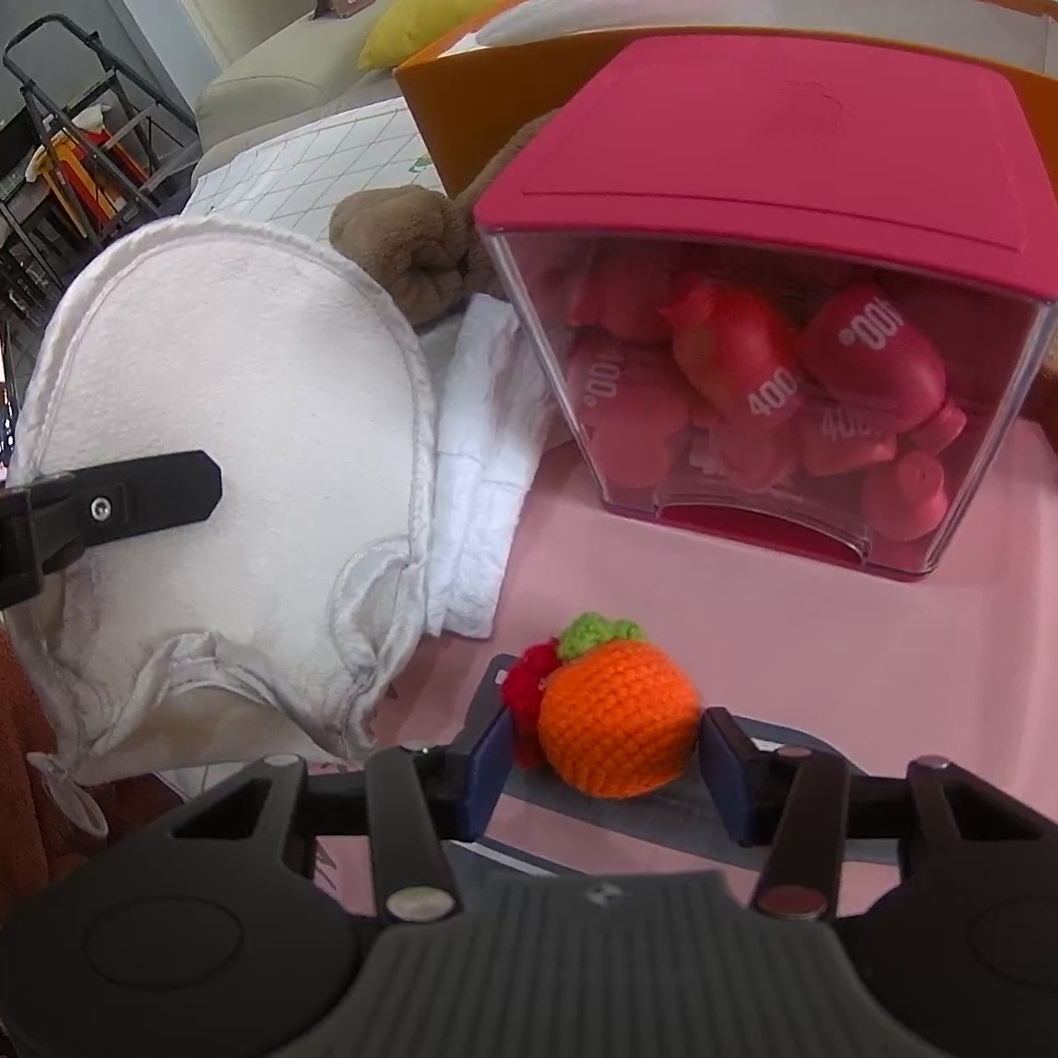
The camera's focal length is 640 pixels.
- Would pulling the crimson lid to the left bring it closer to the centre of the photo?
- yes
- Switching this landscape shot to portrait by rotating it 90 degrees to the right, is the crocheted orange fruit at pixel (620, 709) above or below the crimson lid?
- above
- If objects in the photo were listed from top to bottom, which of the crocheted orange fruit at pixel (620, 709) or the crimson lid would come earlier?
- the crimson lid
